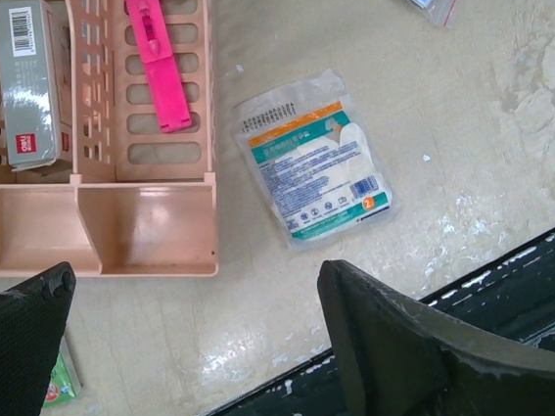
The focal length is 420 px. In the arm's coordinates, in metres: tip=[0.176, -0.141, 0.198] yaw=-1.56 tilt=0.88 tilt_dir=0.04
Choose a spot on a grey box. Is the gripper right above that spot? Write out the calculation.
Grey box: pixel (31, 33)
Going straight down, the gripper lands at: (220, 246)
Gap right in the picture ≈ -0.125 m
Gap up in the picture ≈ 0.141 m
Picture right, in the arm's axes = (cos(yaw), sin(yaw)) = (cos(-1.56), sin(-1.56)) = (0.011, -1.000)
Picture up, in the arm's axes = (-sin(yaw), cos(yaw)) = (1.000, 0.011)
Move = gap right × picture right + gap up × picture up = -0.125 × (0.011, -1.000) + 0.141 × (1.000, 0.011) = (0.140, 0.127) m
New position = tip + move = (0.176, -0.141) + (0.140, 0.127) = (0.316, -0.014) m
Length of the move = √(0.140² + 0.127²) = 0.189 m
Lined up (within 0.02 m)? 0.189 ≥ 0.02, so no
